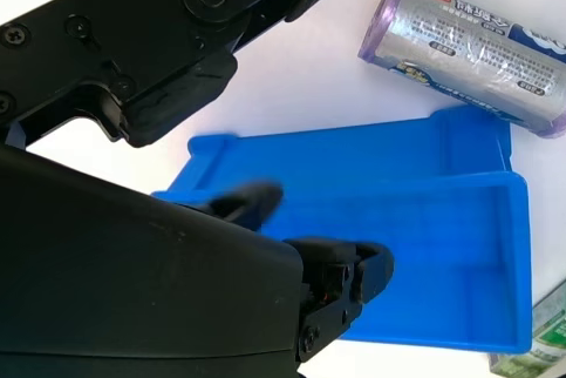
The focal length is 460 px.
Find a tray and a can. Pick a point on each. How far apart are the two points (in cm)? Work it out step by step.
Tray: pixel (413, 236), depth ≈ 37.8 cm
Can: pixel (477, 54), depth ≈ 23.7 cm
Difference across the image ≈ 12.6 cm
Depth difference = 37.8 - 23.7 = 14.1 cm
Straight-line distance = √(difference across the image² + depth difference²) = √(12.6² + 14.1²) = 18.9 cm
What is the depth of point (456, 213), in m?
0.350
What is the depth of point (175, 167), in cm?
41.0
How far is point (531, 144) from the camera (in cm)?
30.1
